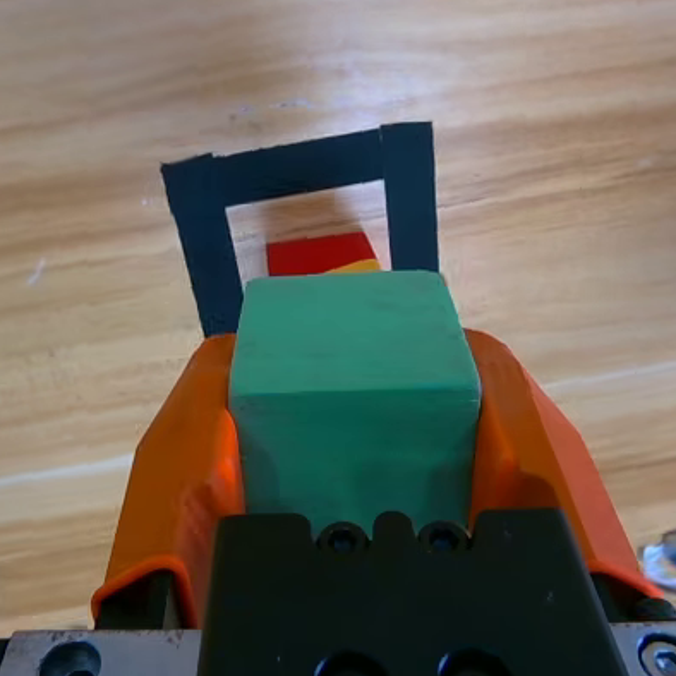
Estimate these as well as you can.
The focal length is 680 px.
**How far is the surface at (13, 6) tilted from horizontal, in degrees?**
0

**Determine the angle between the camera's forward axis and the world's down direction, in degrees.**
30

